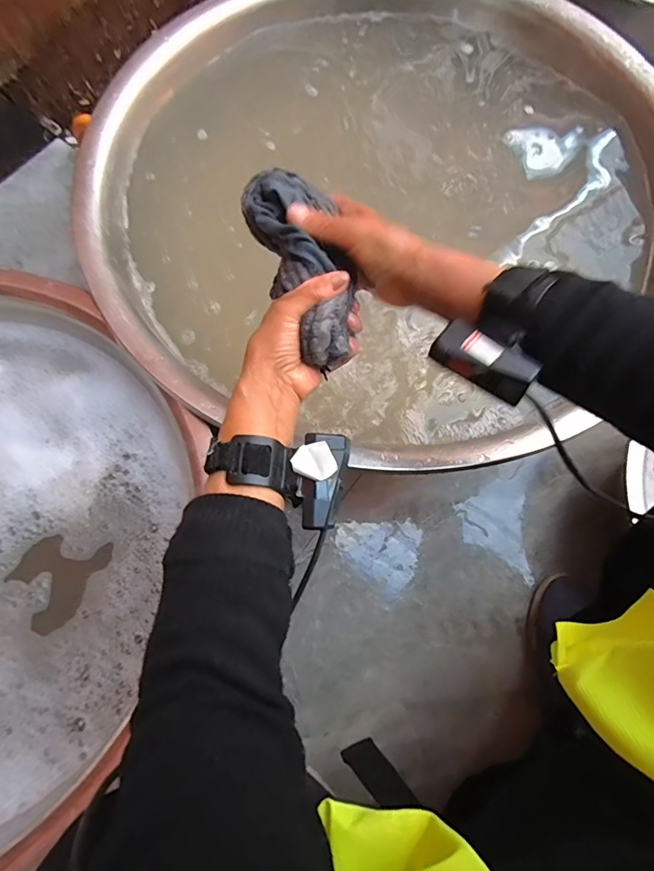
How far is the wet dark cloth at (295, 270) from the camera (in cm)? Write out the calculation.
Opposite edges: (274, 168), (342, 366)
True size: about 16.6 cm
Apparent size = sqrt((342 - 274)^2 + (366 - 168)^2) = 209 px
Focal length: about 460 px
Depth = focal length * true size / apparent size = 460 * 16.6 / 209 = 36.5 cm
